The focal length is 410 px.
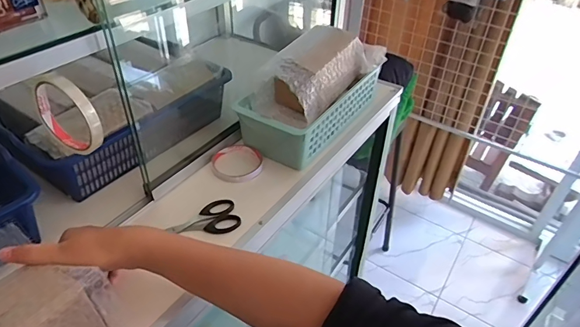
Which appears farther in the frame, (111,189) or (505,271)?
(505,271)

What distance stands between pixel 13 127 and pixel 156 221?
1.046 feet

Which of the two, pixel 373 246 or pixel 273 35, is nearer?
pixel 273 35

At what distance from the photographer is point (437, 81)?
1.613 metres

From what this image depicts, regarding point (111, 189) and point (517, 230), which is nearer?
point (111, 189)

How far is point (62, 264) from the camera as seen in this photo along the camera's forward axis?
396 mm

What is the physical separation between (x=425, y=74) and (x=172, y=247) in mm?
1434

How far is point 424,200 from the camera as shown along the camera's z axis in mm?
2034

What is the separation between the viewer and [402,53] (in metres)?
1.673

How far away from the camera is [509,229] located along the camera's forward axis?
205.2cm

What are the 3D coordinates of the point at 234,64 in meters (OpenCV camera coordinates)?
(-0.145, -0.257, 1.059)

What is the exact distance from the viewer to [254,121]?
0.607 meters

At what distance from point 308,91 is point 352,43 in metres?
0.140

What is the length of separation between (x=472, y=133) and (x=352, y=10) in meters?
0.721

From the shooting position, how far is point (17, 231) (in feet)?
1.545

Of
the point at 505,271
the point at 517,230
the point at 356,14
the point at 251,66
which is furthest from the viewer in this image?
the point at 517,230

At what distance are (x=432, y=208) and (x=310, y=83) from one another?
165.7 centimetres

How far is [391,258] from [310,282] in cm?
146.7

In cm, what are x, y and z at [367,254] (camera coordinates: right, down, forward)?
(34.1, 39.8, 178.4)

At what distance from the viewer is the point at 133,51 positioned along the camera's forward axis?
2.384ft

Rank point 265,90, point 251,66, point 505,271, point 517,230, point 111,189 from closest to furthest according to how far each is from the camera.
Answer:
1. point 111,189
2. point 265,90
3. point 251,66
4. point 505,271
5. point 517,230

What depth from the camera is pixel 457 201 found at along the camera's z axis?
2127 millimetres

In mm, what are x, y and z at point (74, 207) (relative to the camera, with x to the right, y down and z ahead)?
(-304, 62, 577)
